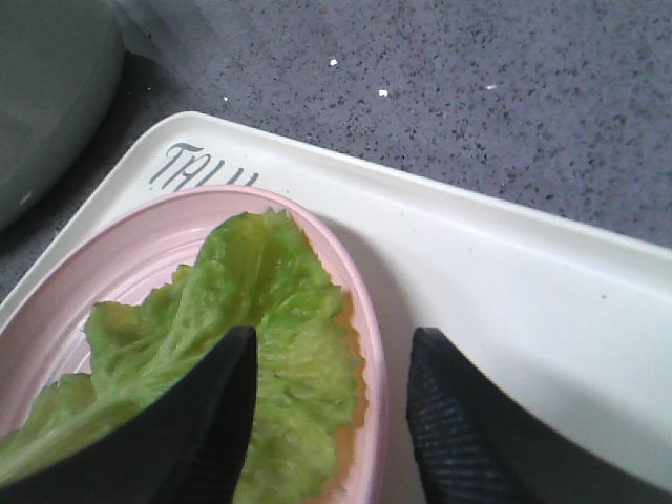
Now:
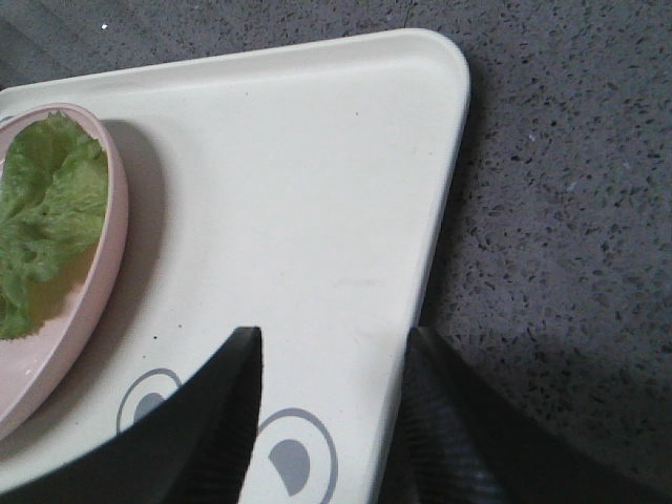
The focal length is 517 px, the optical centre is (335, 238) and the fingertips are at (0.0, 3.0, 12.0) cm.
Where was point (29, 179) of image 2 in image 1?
[223, 300]
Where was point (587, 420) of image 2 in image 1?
out of view
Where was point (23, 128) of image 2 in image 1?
[228, 217]
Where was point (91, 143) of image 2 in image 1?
[331, 290]
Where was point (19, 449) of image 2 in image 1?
out of view
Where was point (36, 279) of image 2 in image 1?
out of view
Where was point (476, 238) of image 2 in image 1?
out of view
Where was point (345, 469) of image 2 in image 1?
out of view
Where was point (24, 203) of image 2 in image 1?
[209, 336]
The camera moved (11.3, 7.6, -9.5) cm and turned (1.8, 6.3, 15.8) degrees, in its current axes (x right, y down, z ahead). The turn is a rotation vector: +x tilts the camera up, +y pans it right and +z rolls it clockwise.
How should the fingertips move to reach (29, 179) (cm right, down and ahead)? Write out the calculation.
In image 1: (223, 300)
Lens distortion: small
With the camera's turn undone = (223, 300) rotated by (-1.8, -6.3, -15.8) degrees = (186, 356)
Disparity in y = 356 - 179 = 177 px
Pixels from centre = 356 - 238 = 118 px
Depth = (focal length × move down - pixels from centre × move ahead) / disparity = (517 × 7.6 - 118 × (-9.5)) / 177 = (3929.2 - (-1121)) / 177 = 5050.2 / 177 = 28.5 cm
Right of the camera ≈ -16.7 cm
Down from the camera ≈ -3.3 cm
From the fingertips = (right, down, depth) - fingertips = (-16.7, -3.3, 28.5) - (0.0, 3.0, 12.0) = (-16.7, -6.3, 16.5) cm
Is that point where the fingertips would close? no
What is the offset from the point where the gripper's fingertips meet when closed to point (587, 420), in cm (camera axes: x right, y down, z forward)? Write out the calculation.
In image 1: out of view, so can't triangulate
Depth ≈ 12.9 cm
Right of the camera = (x - centre x) × depth / focal length = (587 - 335) × 12.9 / 517 = 6.3 cm
Down from the camera = (y - centre y) × depth / focal length = (420 - 238) × 12.9 / 517 = 4.5 cm
From the fingertips = (right, down, depth) - fingertips = (6.3, 4.5, 12.9) - (0.0, 3.0, 12.0) = (6.3, 1.5, 0.9) cm
Is that point where the fingertips would close? no
